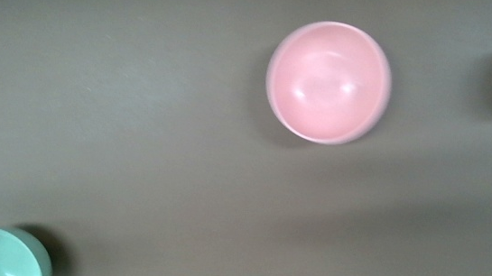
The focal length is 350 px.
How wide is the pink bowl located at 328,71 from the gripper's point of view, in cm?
That'd be about 14.1 cm.

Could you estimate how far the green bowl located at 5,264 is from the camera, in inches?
20.6 in from the camera.

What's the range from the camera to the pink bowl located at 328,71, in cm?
Somewhere near 43.8 cm.

